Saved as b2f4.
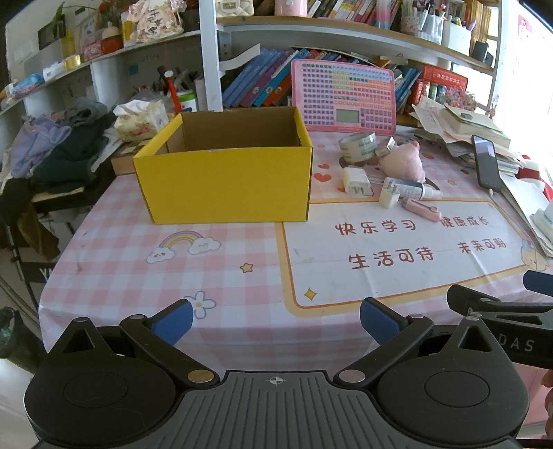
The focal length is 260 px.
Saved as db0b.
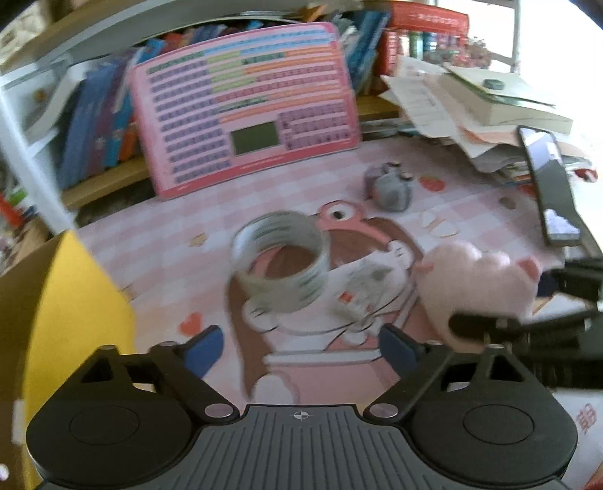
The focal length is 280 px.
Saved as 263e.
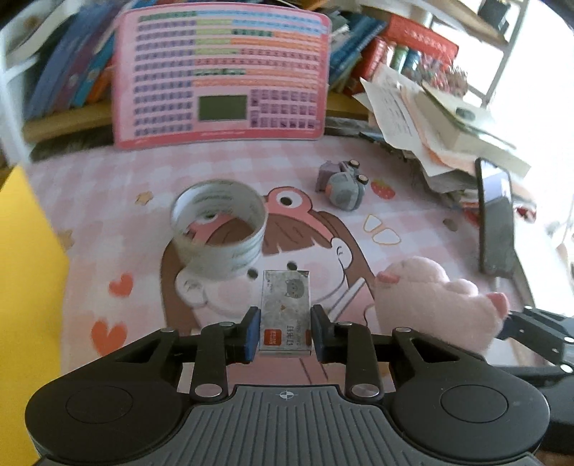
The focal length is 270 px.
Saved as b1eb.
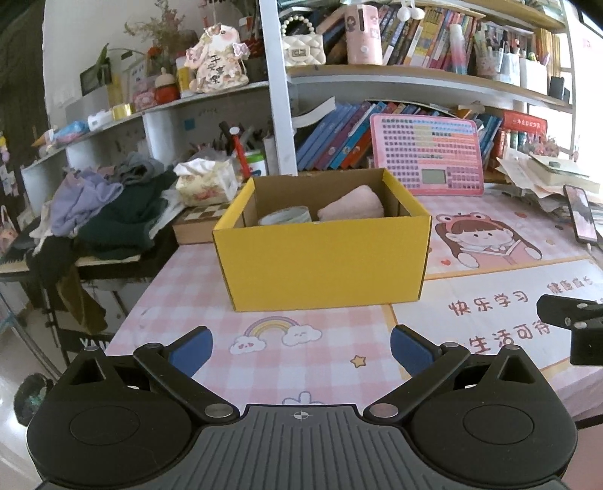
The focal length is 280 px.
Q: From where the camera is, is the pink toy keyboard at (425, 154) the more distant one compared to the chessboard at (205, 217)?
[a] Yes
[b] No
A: a
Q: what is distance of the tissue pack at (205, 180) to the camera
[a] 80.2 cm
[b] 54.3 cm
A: b
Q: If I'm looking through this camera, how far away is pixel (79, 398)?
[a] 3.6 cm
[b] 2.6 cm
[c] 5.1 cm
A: c
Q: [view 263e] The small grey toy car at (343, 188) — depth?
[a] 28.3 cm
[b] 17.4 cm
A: a
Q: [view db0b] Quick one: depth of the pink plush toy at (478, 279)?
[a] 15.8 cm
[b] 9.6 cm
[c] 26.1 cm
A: a
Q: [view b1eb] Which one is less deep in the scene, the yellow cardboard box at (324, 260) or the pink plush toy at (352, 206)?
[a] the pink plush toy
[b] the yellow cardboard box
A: b
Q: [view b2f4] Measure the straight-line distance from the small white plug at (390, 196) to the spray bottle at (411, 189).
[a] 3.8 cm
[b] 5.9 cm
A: b
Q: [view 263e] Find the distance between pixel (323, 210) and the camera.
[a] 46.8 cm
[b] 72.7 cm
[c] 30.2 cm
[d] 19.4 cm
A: c
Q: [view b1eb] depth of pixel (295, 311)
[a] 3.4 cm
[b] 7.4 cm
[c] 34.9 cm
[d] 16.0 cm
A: c
